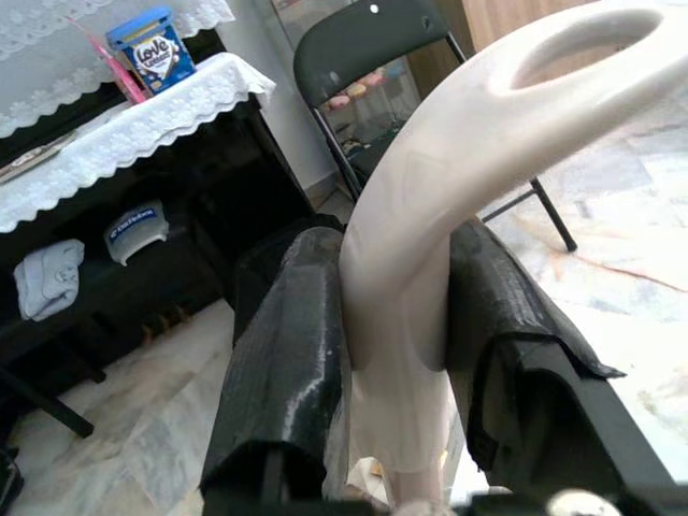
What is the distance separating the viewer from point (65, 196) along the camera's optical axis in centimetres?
108.1

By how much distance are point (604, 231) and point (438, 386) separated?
1.178 meters

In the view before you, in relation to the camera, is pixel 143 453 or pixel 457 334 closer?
pixel 457 334

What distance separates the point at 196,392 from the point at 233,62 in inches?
36.45

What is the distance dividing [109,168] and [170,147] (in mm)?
158

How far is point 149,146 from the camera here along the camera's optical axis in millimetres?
1094

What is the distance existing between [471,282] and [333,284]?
21mm

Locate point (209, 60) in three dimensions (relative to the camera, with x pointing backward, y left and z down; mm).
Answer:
(-1173, 370, -523)

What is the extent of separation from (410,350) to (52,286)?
1260 millimetres

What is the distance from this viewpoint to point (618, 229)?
3.498ft

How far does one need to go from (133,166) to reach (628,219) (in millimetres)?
1258

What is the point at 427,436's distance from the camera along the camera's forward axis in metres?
0.100

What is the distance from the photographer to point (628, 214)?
3.569 ft

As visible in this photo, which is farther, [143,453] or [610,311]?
[143,453]

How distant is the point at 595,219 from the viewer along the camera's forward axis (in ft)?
3.685

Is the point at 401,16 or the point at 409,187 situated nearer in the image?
the point at 409,187

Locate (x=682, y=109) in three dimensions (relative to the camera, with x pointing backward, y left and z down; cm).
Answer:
(-130.8, -101.9, -43.6)

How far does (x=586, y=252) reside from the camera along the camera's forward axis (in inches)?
41.55

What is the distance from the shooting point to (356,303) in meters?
0.069

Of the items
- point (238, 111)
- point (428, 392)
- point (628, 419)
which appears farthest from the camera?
point (238, 111)

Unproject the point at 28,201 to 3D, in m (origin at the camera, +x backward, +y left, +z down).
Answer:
(-1.064, 0.783, -0.127)

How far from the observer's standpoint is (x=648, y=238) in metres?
1.014

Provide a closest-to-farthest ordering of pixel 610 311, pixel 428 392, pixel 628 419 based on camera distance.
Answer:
pixel 628 419 < pixel 428 392 < pixel 610 311
